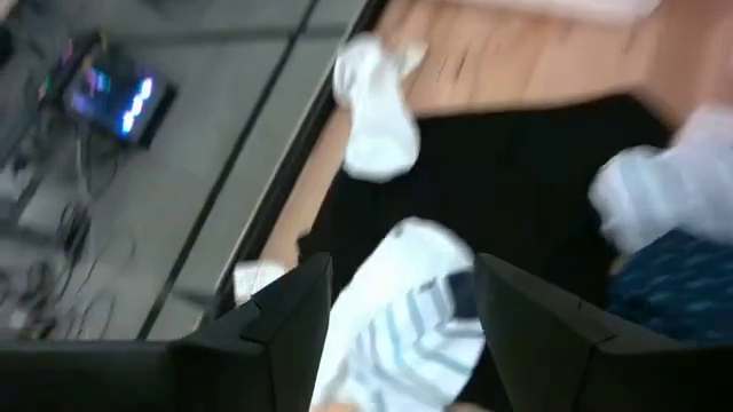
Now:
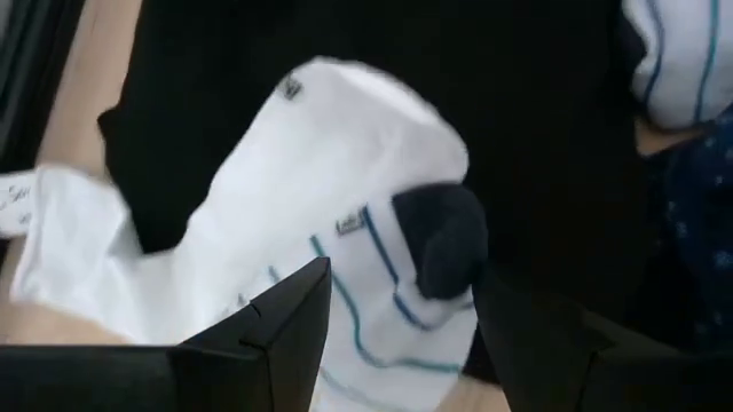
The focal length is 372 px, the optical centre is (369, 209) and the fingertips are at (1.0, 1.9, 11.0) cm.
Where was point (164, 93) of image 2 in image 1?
[339, 230]
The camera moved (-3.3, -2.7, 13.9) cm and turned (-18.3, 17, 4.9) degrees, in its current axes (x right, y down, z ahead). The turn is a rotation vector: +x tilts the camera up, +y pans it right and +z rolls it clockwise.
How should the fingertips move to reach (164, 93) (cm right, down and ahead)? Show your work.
Match in image 1: (339, 230)
Lens distortion: small
Corrected for the turn = (339, 230) rotated by (18.3, -17, -4.9) degrees = (214, 113)
Disparity in x = 214 - 164 = 50 px
Pixels from centre = 214 - 369 = -155 px
Depth = (focal length · move right - pixels from centre · move ahead) / disparity = (372 · (-3.3) - (-155) · 13.9) / 50 = (-1227.6 - (-2154.5)) / 50 = 926.9 / 50 = 18.5 cm
Right of the camera ≈ -10.4 cm
Down from the camera ≈ -5.8 cm
Offset = (right, down, depth) - fingertips = (-10.4, -5.8, 18.5) - (1.0, 1.9, 11.0) = (-11.4, -7.7, 7.5) cm
Between the fingers? no
